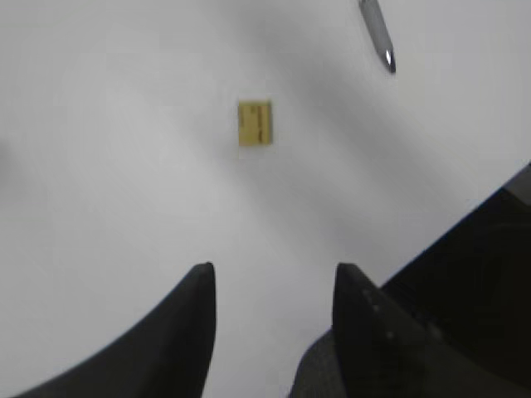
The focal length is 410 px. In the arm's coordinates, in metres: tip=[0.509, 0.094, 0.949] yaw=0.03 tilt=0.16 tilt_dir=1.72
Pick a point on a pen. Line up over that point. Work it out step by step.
Pen: pixel (371, 20)
Spot straight below the gripper: (274, 178)
Offset right in the image ≈ 0.061 m
Offset up in the image ≈ 0.105 m
Image right, in the arm's axes = (cos(yaw), sin(yaw)) = (cos(0.03), sin(0.03)) = (1.000, 0.030)
Image up, in the arm's axes = (-sin(yaw), cos(yaw)) = (-0.030, 1.000)
Move = offset right * image right + offset up * image up = 0.061 * (1.000, 0.030) + 0.105 * (-0.030, 1.000) = (0.058, 0.107) m
New position = tip + move = (0.509, 0.094) + (0.058, 0.107) = (0.567, 0.201) m
Length of the move = sqrt(0.058^2 + 0.107^2) = 0.122 m
Lined up before the move (within 0.02 m)? 0.122 >= 0.02, so no
